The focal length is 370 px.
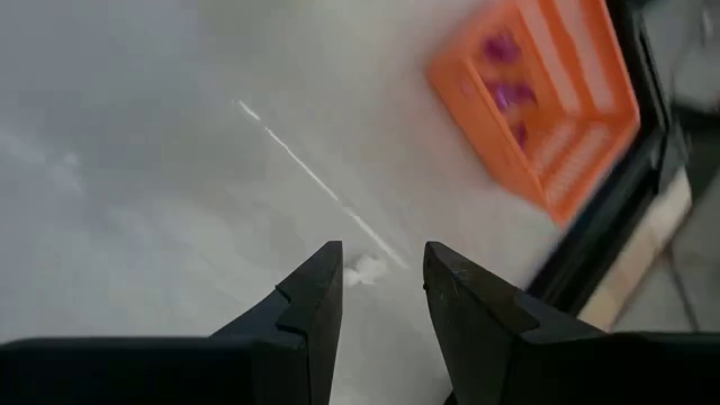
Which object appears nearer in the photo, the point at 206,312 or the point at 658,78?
the point at 206,312

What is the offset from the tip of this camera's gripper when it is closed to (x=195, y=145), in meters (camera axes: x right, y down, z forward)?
(-0.098, -0.049, 0.085)

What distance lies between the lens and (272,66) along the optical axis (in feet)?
0.671

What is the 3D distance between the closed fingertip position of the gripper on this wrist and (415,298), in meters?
0.196

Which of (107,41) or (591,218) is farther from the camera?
(591,218)

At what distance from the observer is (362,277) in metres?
0.264

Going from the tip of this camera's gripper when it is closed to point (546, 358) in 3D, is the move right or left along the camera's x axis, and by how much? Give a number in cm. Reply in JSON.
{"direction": "right", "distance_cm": 1.7}

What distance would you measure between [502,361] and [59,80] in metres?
0.206

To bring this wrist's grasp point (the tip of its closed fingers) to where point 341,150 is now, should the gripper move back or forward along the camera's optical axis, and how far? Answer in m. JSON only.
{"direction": "forward", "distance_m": 0.125}

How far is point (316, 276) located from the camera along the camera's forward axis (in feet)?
0.267

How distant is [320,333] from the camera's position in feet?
0.222

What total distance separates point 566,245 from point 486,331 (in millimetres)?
350

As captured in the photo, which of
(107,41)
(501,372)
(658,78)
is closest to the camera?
(501,372)

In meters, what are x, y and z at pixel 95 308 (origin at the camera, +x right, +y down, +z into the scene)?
(-0.138, 0.055, 0.189)

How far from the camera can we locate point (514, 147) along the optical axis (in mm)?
232

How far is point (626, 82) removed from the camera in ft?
0.851

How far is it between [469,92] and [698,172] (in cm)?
42.0

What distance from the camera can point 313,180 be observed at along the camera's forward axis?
0.230 meters

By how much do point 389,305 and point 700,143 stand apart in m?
0.418

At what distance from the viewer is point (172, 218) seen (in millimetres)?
197

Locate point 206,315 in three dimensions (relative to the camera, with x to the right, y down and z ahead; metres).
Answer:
(-0.091, 0.067, 0.217)

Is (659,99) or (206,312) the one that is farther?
(659,99)

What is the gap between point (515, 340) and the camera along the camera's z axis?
60 mm

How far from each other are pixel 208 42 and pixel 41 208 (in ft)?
0.371

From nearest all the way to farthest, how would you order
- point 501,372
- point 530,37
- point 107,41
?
point 501,372
point 107,41
point 530,37

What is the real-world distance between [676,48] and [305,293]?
0.471 m

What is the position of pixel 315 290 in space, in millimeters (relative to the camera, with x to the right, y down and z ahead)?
(-9, 18, 74)
